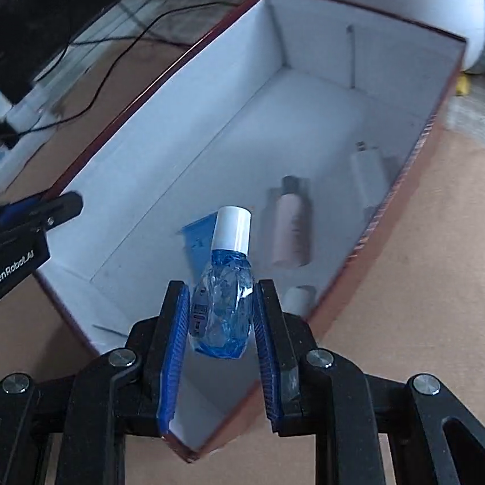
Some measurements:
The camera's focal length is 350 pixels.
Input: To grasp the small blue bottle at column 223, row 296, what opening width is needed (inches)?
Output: about 0.7 inches
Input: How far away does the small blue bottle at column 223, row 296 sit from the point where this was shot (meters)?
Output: about 0.113 meters
